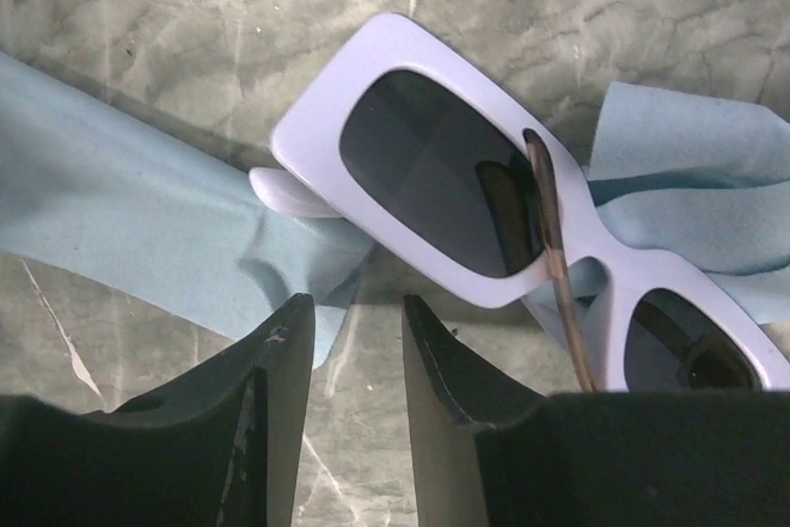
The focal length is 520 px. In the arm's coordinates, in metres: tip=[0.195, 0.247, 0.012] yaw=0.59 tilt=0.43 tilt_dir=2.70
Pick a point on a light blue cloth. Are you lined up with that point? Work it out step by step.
Light blue cloth: at (120, 207)
Going straight down, the gripper lands at: (358, 294)
Offset right in the image ≈ -0.071 m
Offset up in the image ≈ 0.023 m
Image right, in the arm's axes = (cos(yaw), sin(yaw)) = (cos(0.59), sin(0.59)) = (0.831, 0.556)
Image up, in the arm's axes = (-sin(yaw), cos(yaw)) = (-0.556, 0.831)
Move = offset right × image right + offset up × image up = -0.071 × (0.831, 0.556) + 0.023 × (-0.556, 0.831) = (-0.072, -0.020) m
Target = tip + move = (0.195, 0.247) + (-0.072, -0.020) = (0.123, 0.227) m
Length of the move = √((-0.072)² + (-0.020)²) = 0.075 m
Lined up (within 0.02 m)? 0.075 ≥ 0.02, so no
